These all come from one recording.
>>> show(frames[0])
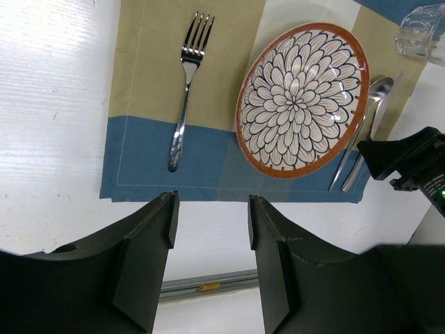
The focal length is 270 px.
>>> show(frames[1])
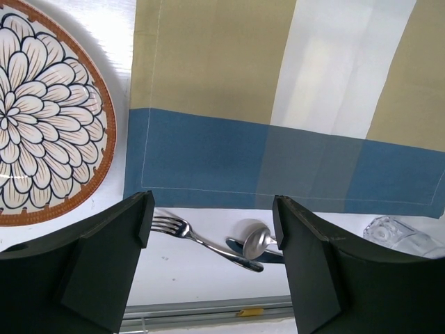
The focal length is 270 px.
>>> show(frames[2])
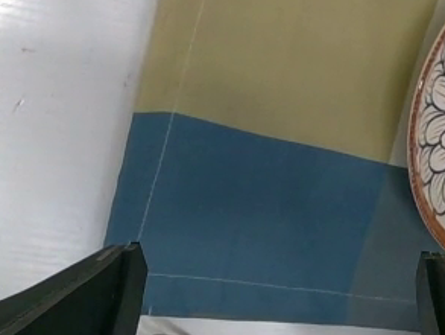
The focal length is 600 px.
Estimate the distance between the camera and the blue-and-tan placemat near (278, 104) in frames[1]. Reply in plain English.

The blue-and-tan placemat near (278, 104) in frames[1] appears at a camera distance of 31 centimetres.

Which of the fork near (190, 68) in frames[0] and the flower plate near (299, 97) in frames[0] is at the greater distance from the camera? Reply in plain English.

Between the fork near (190, 68) in frames[0] and the flower plate near (299, 97) in frames[0], the one lying at greater depth is the flower plate.

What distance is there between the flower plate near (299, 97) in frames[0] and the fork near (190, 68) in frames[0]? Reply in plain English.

The distance from the flower plate near (299, 97) in frames[0] to the fork near (190, 68) in frames[0] is 16 centimetres.

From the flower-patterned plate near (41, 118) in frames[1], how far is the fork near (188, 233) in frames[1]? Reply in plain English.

Taking depth into account, the flower-patterned plate near (41, 118) in frames[1] and the fork near (188, 233) in frames[1] are 21 centimetres apart.

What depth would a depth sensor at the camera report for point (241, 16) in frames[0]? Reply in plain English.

Relative to the camera, point (241, 16) in frames[0] sits at a depth of 30 centimetres.

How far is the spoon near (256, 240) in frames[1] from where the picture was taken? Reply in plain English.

From the look of it, the spoon near (256, 240) in frames[1] is 36 centimetres from the camera.

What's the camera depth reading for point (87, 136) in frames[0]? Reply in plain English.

Seen from the camera, point (87, 136) in frames[0] lies at a depth of 31 centimetres.

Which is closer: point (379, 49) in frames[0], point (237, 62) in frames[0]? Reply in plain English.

Comparing how far point (379, 49) in frames[0] and point (237, 62) in frames[0] are from the camera, the nearer is point (237, 62) in frames[0].

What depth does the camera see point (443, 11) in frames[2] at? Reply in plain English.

The camera depth at point (443, 11) in frames[2] is 34 centimetres.

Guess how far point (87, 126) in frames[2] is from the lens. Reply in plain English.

The camera is separated from point (87, 126) in frames[2] by 31 centimetres.

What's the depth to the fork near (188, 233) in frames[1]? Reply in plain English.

From the lens, the fork near (188, 233) in frames[1] is about 35 centimetres away.

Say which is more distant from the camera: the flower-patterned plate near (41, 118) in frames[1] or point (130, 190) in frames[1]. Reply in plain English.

Comparing point (130, 190) in frames[1] and the flower-patterned plate near (41, 118) in frames[1], the more distant object is point (130, 190) in frames[1].

